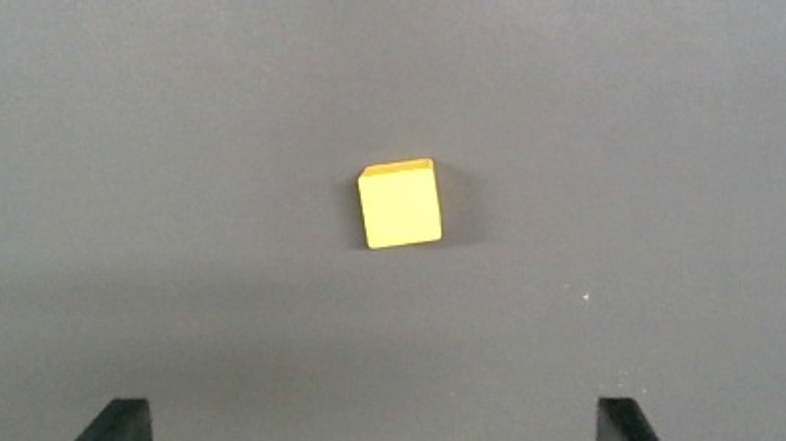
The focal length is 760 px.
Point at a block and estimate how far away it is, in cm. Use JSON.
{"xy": [400, 206], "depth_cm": 51.5}
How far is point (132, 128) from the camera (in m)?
0.563
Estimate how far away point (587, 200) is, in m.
0.562
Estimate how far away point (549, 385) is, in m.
0.580
